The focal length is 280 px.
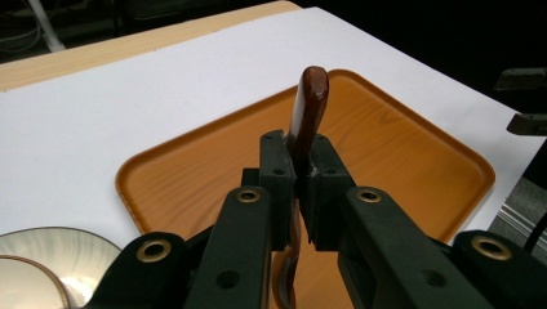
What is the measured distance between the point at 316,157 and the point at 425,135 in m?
0.361

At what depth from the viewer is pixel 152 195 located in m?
0.280

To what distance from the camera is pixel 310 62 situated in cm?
48.1

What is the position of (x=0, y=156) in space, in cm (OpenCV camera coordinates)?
(-28.5, 0.2, 29.0)

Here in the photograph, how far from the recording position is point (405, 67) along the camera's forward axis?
512 mm

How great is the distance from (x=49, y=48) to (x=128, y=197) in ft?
5.719

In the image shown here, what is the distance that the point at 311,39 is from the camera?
21.09 inches

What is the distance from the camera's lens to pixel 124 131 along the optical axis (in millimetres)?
332

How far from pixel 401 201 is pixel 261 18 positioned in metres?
0.446

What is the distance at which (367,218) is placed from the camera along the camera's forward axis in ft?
0.217

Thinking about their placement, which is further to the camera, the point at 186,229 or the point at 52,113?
the point at 52,113

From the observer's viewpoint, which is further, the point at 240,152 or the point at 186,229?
the point at 240,152

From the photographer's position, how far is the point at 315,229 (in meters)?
0.087

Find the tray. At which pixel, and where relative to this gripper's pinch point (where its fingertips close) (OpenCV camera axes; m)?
[400, 148], offset (0.158, -0.010, 0.258)

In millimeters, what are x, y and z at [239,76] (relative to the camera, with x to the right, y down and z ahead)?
(-53, -120, 429)

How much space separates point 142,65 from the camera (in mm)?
419

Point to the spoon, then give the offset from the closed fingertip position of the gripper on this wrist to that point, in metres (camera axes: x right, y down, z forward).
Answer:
[310,102], offset (0.001, -0.017, -0.030)

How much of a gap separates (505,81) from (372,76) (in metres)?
0.197

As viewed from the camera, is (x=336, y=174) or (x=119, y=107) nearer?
(x=336, y=174)
